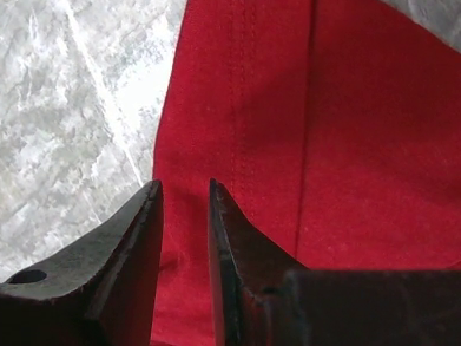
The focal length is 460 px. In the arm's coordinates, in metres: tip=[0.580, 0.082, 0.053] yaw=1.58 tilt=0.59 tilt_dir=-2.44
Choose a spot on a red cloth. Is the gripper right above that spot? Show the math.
Red cloth: at (364, 144)
Going straight down, the gripper lands at: (215, 158)
Offset right in the image ≈ 0.050 m
Offset up in the image ≈ 0.013 m
Image right, in the arm's axes = (cos(yaw), sin(yaw)) = (cos(1.58), sin(1.58)) = (-0.009, 1.000)
Image up, in the arm's axes = (-sin(yaw), cos(yaw)) = (-1.000, -0.009)
Move = offset right × image right + offset up × image up = 0.050 × (-0.009, 1.000) + 0.013 × (-1.000, -0.009) = (-0.013, 0.050) m
Target = tip + move = (0.580, 0.082) + (-0.013, 0.050) = (0.567, 0.132) m
Distance to move = √((-0.013)² + 0.050²) = 0.052 m
Lined up (within 0.02 m)? 0.052 ≥ 0.02, so no
